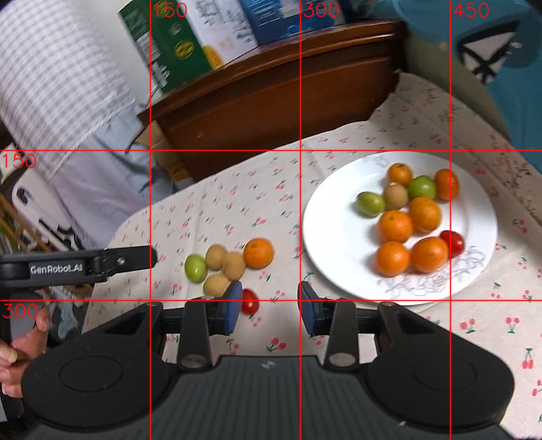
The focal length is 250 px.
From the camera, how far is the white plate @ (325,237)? It's roughly 24.6 centimeters from the lens.
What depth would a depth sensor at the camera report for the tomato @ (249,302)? It's 22.5 centimeters away.
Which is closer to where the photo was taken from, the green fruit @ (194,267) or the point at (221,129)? It's the green fruit @ (194,267).
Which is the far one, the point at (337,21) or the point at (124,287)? That's the point at (337,21).
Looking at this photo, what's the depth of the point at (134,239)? That's 41.2 centimeters.
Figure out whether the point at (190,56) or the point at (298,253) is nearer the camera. That would be the point at (298,253).
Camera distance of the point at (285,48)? Its depth is about 30.5 centimeters.
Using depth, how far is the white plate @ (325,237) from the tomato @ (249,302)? About 9.6 centimeters.
